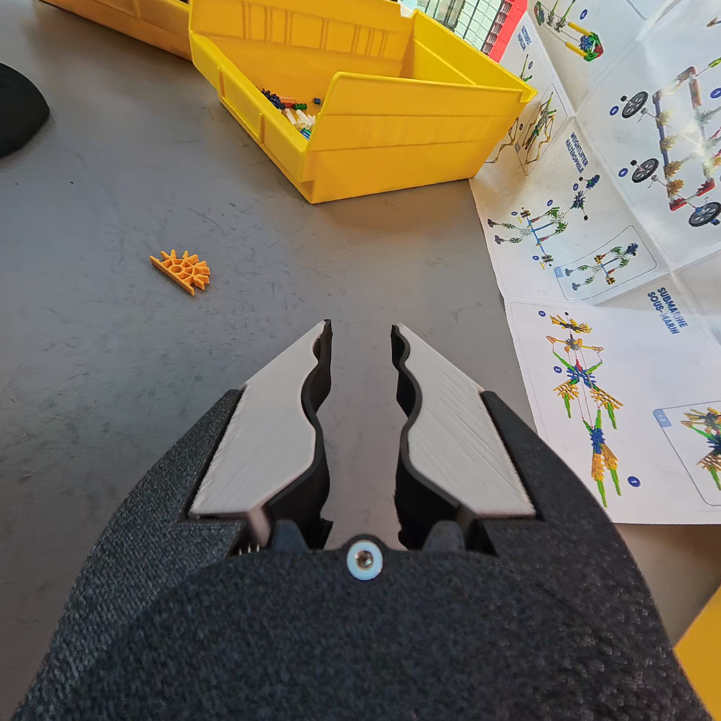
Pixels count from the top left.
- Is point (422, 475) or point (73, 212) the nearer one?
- Closer: point (422, 475)
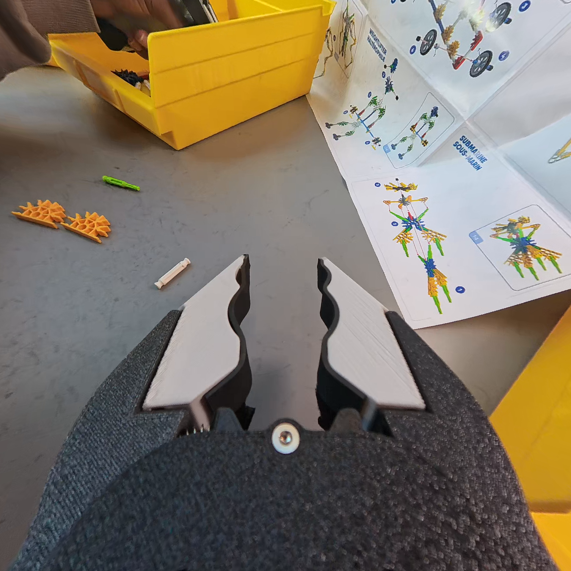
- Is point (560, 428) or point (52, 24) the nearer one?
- Closer: point (560, 428)
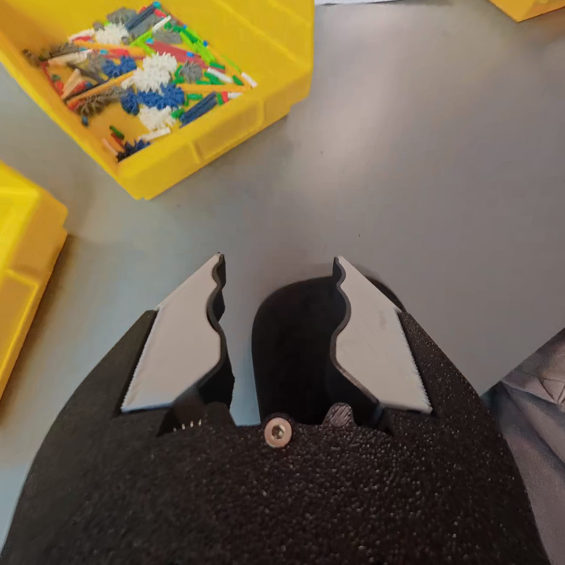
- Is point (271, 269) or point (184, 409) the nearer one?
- Closer: point (184, 409)
